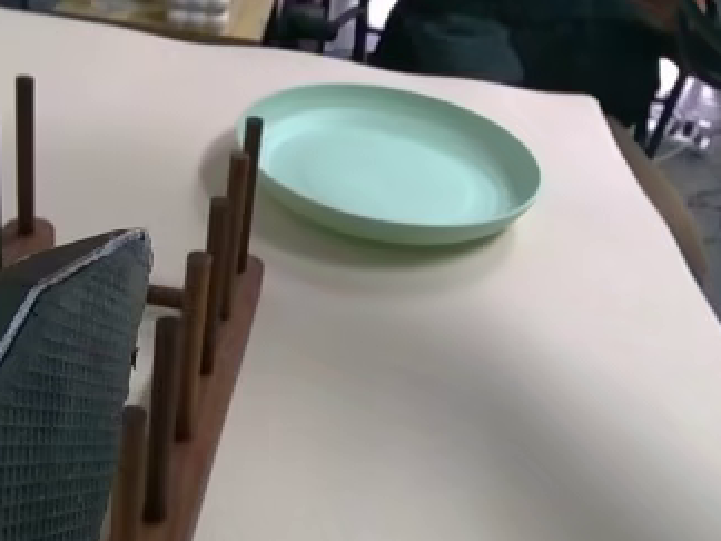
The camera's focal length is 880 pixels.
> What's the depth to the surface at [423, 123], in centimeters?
The surface at [423, 123] sits 62.9 centimeters from the camera.
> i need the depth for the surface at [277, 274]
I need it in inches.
The range from the camera to the surface at [277, 274] is 17.5 inches.
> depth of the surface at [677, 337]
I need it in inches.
The surface at [677, 337] has a depth from the camera of 18.1 inches.
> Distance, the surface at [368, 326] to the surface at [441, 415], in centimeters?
The 3D distance between the surface at [368, 326] and the surface at [441, 415] comes to 6.4 centimeters.
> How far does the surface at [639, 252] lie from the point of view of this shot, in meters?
In this image, the depth of the surface at [639, 252] is roughly 0.532 meters.
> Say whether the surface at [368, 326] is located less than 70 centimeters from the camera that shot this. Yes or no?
Yes
